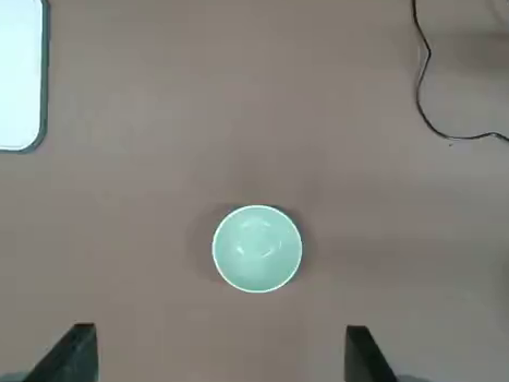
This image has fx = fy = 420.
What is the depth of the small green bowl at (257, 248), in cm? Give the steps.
True size ~ 12.8 cm
Edges: (211, 249), (302, 249)
Size in the image = 302 - 211 = 91 px
Distance from the camera = focal length * true size / size in the image = 420 * 12.8 / 91 = 59.1 cm
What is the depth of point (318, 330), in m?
0.64
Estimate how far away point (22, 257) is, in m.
0.64
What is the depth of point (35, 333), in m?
0.65
